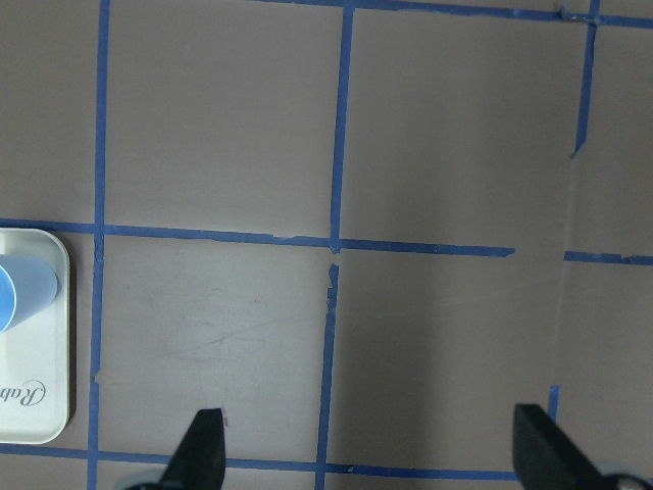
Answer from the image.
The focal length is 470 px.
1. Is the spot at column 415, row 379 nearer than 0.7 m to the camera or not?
yep
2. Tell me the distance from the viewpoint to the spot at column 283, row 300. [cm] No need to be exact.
roughly 49 cm
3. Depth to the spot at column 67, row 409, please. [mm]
roughly 491 mm
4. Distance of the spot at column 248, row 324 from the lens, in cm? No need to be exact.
roughly 49 cm
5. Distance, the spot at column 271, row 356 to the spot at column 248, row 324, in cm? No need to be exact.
roughly 4 cm
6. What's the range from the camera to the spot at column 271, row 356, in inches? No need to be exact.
roughly 20 in
